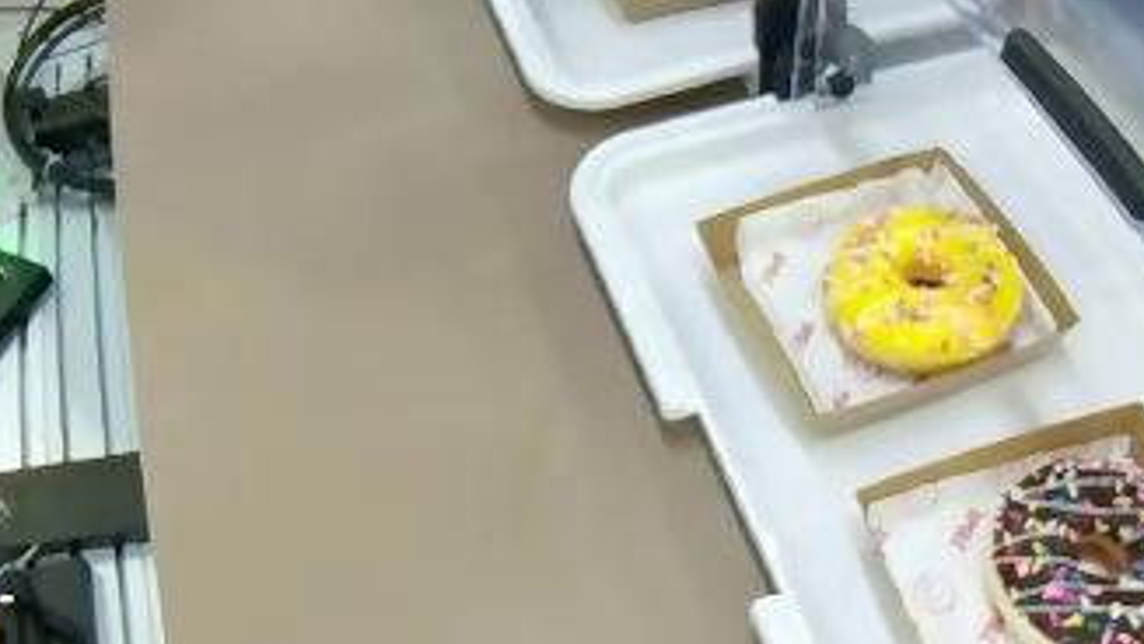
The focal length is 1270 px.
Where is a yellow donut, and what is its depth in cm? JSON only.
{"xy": [921, 285], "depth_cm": 59.3}
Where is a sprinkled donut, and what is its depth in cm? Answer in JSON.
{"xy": [1103, 565], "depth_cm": 47.8}
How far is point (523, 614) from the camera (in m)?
0.53
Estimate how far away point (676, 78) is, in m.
0.70
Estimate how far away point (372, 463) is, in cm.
58.2
